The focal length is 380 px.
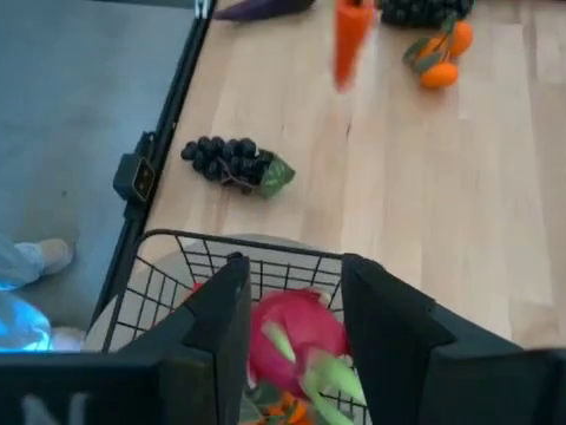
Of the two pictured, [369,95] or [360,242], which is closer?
[360,242]

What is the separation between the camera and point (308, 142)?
20.32 inches

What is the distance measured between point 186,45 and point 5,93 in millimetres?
1540

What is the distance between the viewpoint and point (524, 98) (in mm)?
551

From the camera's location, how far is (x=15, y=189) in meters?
1.412

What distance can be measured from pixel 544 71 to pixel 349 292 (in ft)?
2.074

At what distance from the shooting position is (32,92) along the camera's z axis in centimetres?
160.3

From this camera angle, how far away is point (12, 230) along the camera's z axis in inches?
52.96

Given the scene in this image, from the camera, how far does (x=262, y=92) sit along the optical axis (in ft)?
1.795

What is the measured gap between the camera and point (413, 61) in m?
0.556

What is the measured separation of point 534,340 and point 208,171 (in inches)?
16.12

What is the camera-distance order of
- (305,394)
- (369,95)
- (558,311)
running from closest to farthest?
1. (305,394)
2. (558,311)
3. (369,95)

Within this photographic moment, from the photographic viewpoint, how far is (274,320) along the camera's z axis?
328 millimetres

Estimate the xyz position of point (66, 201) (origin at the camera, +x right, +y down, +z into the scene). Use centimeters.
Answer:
(-84.4, -4.4, 139.6)

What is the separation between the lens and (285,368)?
12.23 inches

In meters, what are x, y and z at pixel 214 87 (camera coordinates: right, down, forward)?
(-0.103, -0.184, 0.550)

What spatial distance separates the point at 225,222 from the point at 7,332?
88.5cm

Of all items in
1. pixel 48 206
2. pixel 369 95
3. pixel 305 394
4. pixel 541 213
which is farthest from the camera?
pixel 48 206

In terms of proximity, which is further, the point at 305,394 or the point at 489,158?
the point at 489,158

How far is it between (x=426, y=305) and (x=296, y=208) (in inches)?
15.89

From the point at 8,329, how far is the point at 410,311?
3.953 ft

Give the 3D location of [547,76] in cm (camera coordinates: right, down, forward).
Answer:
(37.3, -19.3, 56.7)
